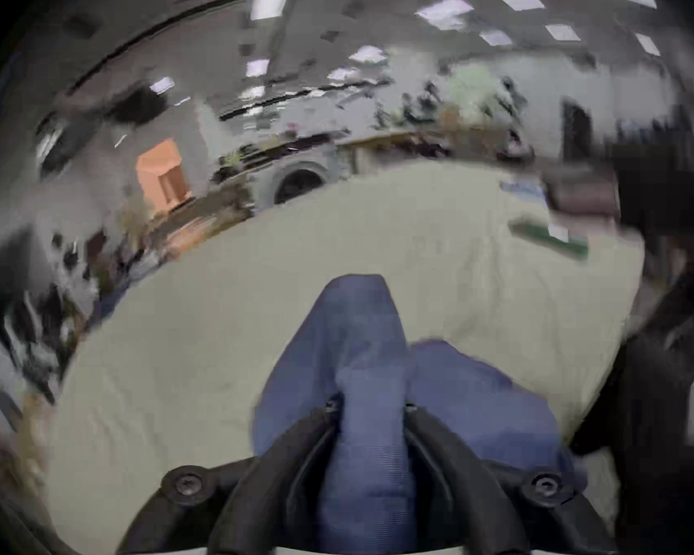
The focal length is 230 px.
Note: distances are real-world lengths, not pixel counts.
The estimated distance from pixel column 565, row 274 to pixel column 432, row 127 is 168.5 cm.
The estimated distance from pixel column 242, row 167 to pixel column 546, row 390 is 153.8 cm.
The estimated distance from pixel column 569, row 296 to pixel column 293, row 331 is 37.5 cm.
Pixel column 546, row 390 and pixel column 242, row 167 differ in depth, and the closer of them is pixel column 546, row 390.
